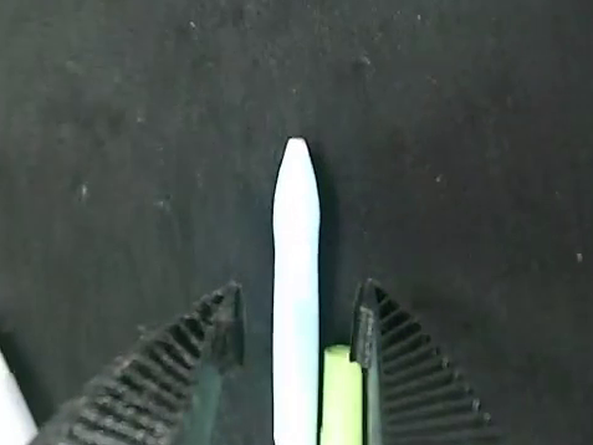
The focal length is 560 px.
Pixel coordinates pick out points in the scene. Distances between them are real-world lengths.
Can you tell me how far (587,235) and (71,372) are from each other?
13.8 cm

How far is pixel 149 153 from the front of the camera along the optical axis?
0.145 metres

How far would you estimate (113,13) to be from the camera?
0.466 feet

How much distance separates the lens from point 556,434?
0.140 m

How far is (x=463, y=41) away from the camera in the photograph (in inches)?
5.21

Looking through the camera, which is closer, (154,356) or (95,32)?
(154,356)

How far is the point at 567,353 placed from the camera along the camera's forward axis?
0.452 ft

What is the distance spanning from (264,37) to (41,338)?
101 millimetres

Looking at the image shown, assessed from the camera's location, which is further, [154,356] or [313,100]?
[313,100]

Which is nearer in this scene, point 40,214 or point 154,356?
point 154,356

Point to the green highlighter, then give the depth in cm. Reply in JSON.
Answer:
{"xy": [341, 403], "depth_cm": 13.7}

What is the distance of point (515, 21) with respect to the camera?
0.428 ft

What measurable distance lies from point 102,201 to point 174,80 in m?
0.037

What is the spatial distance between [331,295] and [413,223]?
0.027 m

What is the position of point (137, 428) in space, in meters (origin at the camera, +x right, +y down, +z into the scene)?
(-0.025, 0.032, 0.088)

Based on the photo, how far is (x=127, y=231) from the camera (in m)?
0.149

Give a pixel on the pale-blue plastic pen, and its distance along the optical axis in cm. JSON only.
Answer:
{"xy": [295, 223], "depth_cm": 13.4}

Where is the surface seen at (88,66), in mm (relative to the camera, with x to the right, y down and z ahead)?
(-53, -40, 144)

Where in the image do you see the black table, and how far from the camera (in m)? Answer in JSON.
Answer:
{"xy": [516, 123], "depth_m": 0.133}

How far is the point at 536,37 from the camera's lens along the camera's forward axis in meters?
0.130
